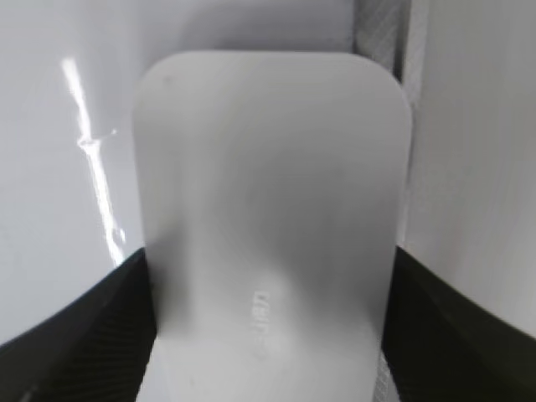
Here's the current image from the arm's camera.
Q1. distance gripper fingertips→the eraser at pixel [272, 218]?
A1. 1.1 in.

